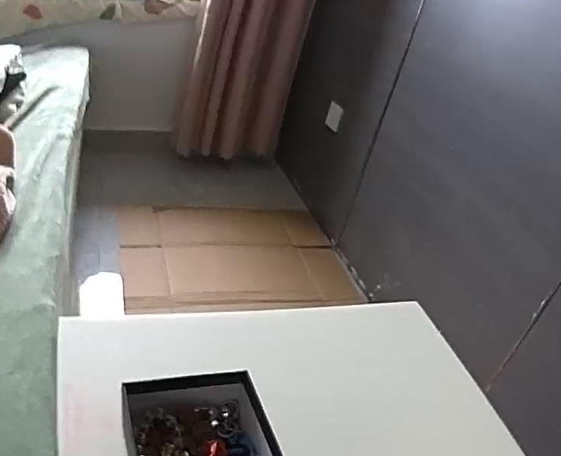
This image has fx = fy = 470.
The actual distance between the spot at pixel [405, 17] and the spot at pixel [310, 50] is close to 24.3 inches.
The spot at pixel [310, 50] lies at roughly 70.4 inches from the camera.
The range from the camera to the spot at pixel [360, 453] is 15.1 inches.
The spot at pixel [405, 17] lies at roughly 48.2 inches from the camera.
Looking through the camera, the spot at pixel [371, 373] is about 18.7 inches away.
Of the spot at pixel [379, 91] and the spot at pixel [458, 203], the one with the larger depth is the spot at pixel [379, 91].
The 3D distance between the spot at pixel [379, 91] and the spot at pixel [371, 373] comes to 41.5 inches.
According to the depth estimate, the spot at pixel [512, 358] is 32.8 inches from the camera.
